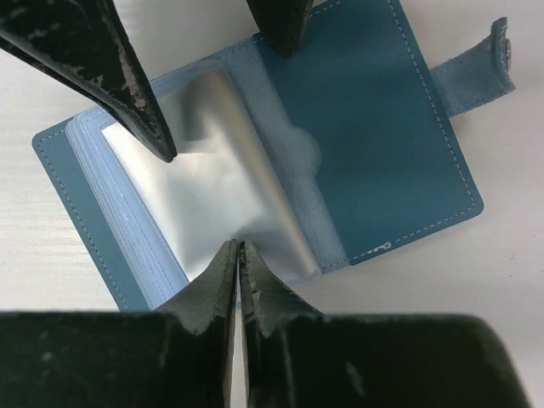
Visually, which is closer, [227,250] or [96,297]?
[227,250]

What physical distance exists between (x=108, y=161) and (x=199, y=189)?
0.041 meters

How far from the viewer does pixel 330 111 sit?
15.6 cm

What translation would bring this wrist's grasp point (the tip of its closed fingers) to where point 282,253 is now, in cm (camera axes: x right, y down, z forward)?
(1.8, 0.4, 0.9)

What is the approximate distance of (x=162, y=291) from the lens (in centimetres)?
15.9

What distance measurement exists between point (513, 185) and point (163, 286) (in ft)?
0.518

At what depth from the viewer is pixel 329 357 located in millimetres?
32

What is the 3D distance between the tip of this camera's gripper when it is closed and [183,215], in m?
0.027

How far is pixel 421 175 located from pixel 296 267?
66mm

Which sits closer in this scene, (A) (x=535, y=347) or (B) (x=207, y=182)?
(B) (x=207, y=182)

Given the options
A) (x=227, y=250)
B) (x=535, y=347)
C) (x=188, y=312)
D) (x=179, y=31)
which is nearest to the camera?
(x=188, y=312)

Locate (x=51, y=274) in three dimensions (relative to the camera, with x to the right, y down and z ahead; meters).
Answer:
(-0.100, 0.032, 0.157)

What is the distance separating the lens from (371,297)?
0.551 ft

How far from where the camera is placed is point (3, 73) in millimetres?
146

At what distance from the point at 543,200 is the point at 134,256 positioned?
0.179 meters

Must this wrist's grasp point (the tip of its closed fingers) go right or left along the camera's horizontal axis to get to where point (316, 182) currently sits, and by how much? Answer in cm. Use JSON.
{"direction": "right", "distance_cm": 3.3}

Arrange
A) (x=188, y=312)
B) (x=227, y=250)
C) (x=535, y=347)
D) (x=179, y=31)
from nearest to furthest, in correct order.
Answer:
(x=188, y=312)
(x=227, y=250)
(x=179, y=31)
(x=535, y=347)

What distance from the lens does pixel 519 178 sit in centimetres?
16.6

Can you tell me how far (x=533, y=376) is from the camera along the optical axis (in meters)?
0.178

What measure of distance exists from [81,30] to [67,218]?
112 millimetres

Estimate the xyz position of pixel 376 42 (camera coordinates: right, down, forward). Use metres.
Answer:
(0.042, -0.066, 0.153)

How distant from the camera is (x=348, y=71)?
154mm

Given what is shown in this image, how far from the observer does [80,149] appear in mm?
151

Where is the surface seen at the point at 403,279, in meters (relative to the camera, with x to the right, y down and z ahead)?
(0.058, 0.033, 0.168)

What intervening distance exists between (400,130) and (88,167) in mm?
133

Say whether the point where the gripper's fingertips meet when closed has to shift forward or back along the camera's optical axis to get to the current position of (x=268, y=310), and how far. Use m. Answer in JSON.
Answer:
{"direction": "back", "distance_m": 0.070}
